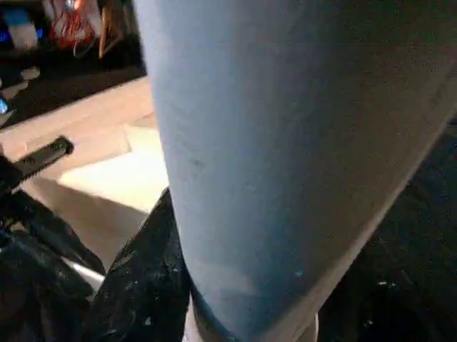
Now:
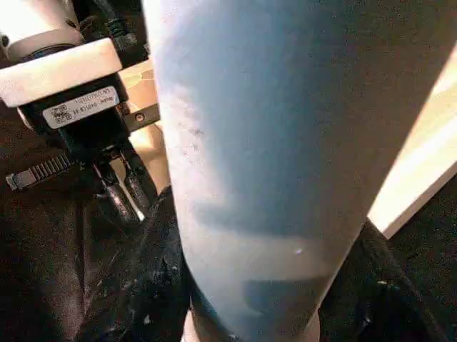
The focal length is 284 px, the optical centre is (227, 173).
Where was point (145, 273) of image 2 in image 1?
on the gripper
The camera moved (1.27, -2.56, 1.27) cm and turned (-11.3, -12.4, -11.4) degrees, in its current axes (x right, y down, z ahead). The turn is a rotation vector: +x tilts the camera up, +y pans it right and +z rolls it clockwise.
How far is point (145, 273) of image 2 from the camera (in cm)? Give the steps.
Match in image 1: it moves with the camera, so can't triangulate
Estimated depth ≈ 6.3 cm
